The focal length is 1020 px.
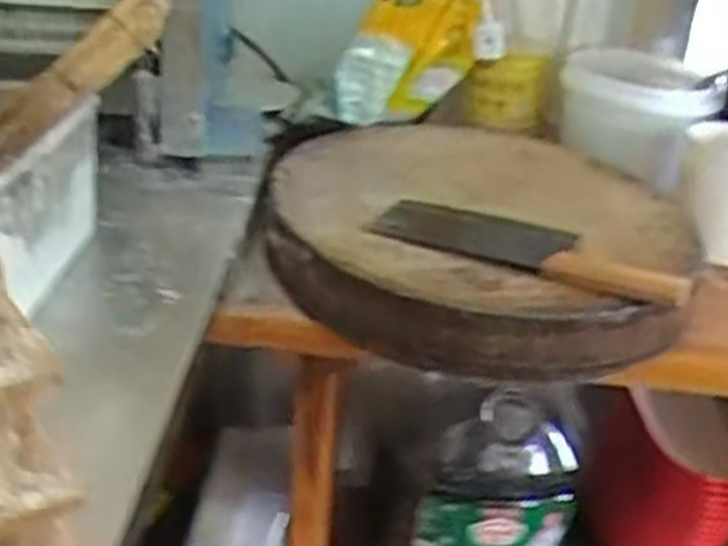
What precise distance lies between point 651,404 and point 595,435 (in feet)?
0.31

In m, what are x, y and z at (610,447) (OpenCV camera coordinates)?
(0.299, 0.212, 1.234)

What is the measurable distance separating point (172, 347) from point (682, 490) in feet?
2.38

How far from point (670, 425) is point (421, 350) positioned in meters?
0.47

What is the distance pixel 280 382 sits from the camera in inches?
49.69

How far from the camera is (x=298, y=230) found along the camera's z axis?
3.139 feet

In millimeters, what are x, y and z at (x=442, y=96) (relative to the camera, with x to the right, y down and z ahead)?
(100, -226, 1300)

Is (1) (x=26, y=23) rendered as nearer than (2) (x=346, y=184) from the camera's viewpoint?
Yes

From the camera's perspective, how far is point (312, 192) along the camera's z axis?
1.05 meters

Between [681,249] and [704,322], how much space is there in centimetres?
7.9

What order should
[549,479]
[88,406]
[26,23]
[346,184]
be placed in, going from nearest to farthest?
[88,406], [26,23], [346,184], [549,479]

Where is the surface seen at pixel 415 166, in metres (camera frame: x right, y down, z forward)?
(0.059, -0.123, 1.173)

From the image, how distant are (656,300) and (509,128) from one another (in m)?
0.47

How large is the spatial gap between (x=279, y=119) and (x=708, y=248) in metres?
0.51

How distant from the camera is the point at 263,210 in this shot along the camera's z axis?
1011mm

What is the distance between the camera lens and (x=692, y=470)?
1.21 meters

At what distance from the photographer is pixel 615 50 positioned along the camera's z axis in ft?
4.61

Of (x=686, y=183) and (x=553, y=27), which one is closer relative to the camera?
(x=686, y=183)

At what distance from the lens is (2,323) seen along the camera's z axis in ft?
1.22

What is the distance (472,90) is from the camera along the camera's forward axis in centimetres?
128.0

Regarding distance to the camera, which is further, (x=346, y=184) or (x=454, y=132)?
(x=454, y=132)

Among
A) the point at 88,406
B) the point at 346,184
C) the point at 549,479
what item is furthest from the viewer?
the point at 549,479

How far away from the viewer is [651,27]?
1402mm
